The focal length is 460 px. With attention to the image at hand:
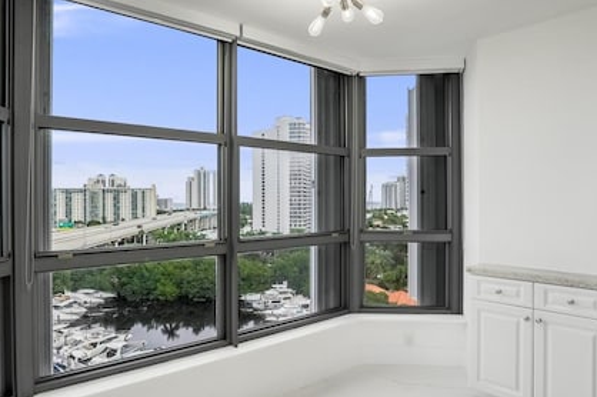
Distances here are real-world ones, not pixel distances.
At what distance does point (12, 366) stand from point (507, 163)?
3.18 m

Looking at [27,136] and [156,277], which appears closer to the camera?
[27,136]

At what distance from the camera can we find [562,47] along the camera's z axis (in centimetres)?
305

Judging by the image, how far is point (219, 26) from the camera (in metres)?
2.88

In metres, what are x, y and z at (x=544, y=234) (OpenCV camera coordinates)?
(1.56, 0.24, 3.10)

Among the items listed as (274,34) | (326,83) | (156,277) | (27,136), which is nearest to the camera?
(27,136)

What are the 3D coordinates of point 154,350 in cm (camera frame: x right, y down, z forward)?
(-86, 90, 265)

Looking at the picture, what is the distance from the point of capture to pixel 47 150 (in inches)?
87.9

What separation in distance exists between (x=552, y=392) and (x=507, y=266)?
800mm

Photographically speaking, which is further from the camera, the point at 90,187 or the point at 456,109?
the point at 456,109

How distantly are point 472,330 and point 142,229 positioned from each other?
7.29ft

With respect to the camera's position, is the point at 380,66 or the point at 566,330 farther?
the point at 380,66

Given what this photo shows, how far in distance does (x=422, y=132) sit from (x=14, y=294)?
10.5ft

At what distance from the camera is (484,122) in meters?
3.37

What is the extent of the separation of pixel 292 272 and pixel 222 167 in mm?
1048

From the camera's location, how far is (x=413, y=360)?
3.78 meters

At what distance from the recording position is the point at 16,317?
80.2 inches

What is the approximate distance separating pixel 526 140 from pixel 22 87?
3.00 metres

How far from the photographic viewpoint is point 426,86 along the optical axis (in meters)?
3.98

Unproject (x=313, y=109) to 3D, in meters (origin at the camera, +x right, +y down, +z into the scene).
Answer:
(0.11, -0.71, 3.73)

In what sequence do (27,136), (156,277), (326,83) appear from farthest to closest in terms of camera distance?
(326,83) > (156,277) > (27,136)

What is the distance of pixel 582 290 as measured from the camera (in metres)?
2.68

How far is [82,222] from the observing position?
2330mm
